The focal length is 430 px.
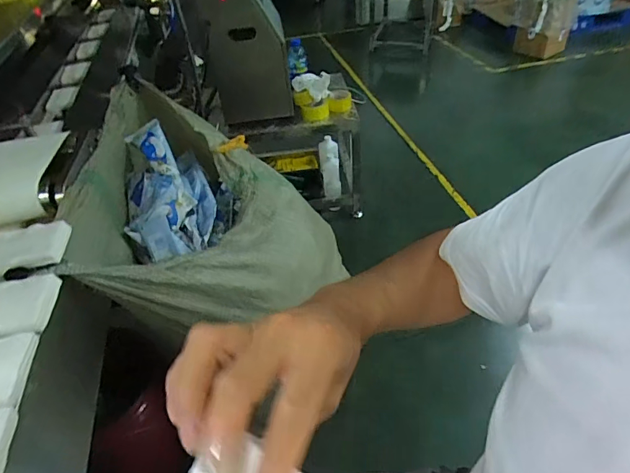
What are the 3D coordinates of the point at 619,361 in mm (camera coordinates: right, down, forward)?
(156, 64, 218)

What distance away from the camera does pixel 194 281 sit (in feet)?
2.236

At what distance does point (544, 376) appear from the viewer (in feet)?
0.890

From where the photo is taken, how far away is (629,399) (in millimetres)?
207

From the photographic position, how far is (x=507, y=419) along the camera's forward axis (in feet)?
1.006

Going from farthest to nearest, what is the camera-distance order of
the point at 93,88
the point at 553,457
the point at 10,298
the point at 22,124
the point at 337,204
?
the point at 337,204
the point at 93,88
the point at 22,124
the point at 10,298
the point at 553,457

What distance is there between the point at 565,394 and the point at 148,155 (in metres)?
0.868

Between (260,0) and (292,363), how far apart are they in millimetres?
1340

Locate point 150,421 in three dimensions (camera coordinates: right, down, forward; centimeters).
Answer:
(-38.8, 43.7, 105.1)

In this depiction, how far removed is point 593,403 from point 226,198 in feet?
2.904

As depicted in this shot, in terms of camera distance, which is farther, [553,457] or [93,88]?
[93,88]

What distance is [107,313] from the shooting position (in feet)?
2.119

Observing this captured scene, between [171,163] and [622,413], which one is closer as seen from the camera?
[622,413]

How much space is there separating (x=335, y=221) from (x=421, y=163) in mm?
594

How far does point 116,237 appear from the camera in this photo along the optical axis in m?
0.788

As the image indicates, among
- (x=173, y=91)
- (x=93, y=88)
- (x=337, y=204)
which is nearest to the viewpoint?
(x=93, y=88)

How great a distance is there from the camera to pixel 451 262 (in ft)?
1.398

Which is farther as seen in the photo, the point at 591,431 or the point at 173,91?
the point at 173,91

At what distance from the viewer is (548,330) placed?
27.6 cm

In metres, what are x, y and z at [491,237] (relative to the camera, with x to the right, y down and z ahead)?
(0.155, 0.000, 0.374)

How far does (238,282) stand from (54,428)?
331mm

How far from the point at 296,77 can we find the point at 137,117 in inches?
28.10

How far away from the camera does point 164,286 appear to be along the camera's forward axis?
65.1cm
